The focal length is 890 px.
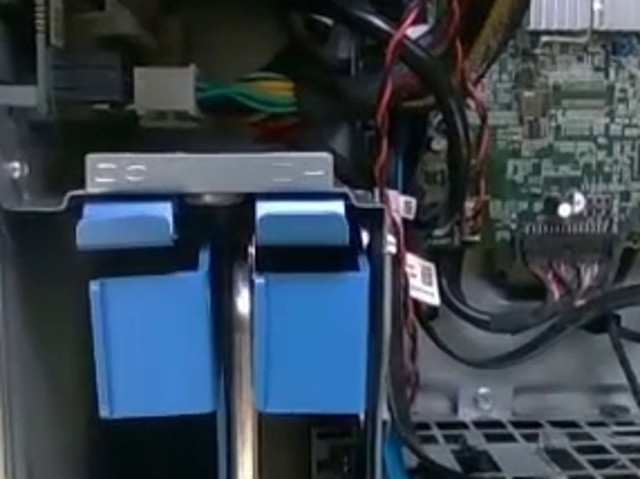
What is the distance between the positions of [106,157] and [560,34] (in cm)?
18.9

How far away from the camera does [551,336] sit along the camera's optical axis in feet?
1.021

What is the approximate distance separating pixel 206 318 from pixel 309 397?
2.4 cm

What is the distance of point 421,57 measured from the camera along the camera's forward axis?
22.1 centimetres

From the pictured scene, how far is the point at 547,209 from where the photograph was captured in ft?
0.995

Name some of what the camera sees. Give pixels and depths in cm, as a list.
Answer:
- disk (227, 312): 17.1 cm

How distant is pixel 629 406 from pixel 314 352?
0.648 ft

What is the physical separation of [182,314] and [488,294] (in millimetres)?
170

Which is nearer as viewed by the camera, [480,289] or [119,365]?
[119,365]

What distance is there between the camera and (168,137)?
215 mm

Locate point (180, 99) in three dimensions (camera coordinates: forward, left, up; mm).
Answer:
(207, 33, 32)

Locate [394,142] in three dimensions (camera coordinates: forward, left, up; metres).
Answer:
(0.260, -0.022, 0.028)

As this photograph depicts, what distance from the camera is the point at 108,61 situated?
0.176 m

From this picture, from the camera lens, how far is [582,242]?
0.303 metres

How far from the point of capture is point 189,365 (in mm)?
162

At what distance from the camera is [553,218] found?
30.3cm

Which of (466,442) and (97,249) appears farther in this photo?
(466,442)

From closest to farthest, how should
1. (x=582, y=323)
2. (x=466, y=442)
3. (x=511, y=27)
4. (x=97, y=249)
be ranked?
(x=97, y=249) → (x=511, y=27) → (x=466, y=442) → (x=582, y=323)
